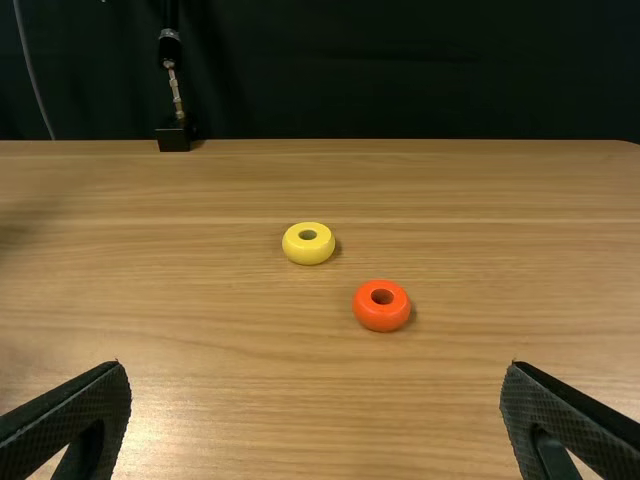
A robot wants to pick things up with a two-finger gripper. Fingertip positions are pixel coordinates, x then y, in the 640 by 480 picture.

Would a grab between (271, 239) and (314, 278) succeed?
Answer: No

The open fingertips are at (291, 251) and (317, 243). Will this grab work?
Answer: No

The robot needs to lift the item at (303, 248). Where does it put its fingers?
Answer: [[271, 250], [344, 248]]

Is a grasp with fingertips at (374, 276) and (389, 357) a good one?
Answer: Yes

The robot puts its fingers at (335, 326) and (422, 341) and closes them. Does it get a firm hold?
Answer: No

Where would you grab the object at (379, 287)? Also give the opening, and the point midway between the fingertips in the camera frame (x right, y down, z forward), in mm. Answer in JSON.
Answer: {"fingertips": [[339, 306], [422, 319]], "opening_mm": 64, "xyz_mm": [52, 55, 300]}

